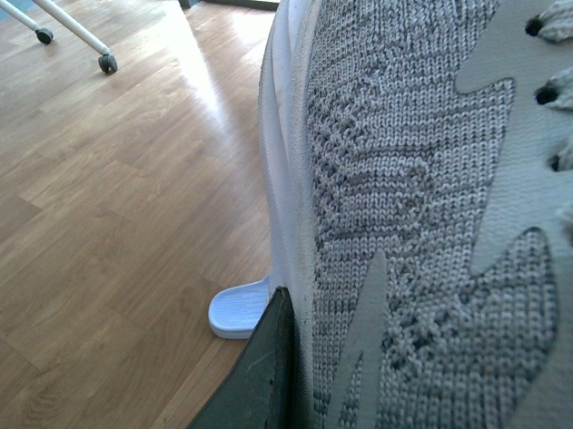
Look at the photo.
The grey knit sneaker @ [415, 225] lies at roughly 68 mm from the camera.
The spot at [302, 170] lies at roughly 93 mm from the camera.
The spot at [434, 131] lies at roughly 72 mm from the camera.
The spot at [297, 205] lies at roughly 92 mm from the camera.
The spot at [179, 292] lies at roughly 630 mm from the camera.
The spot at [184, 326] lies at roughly 587 mm from the camera.
